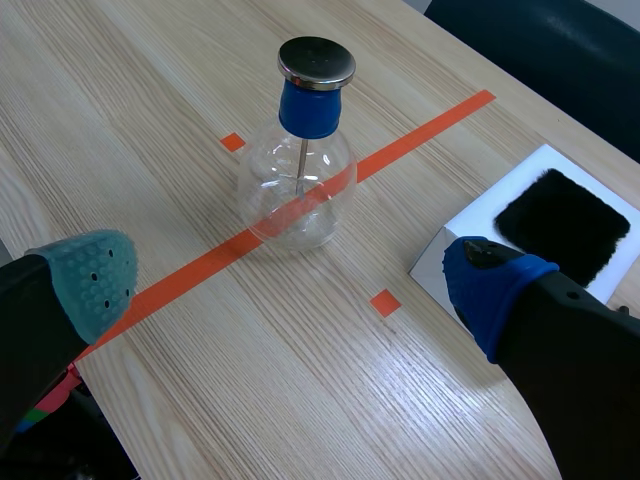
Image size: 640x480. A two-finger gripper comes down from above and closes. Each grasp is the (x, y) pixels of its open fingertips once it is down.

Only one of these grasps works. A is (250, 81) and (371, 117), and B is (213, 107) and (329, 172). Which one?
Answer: A

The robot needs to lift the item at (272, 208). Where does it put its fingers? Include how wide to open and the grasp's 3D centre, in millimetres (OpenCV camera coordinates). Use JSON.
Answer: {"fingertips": [[254, 75], [362, 132]], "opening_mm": 83, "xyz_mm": [-13, -87, 253]}

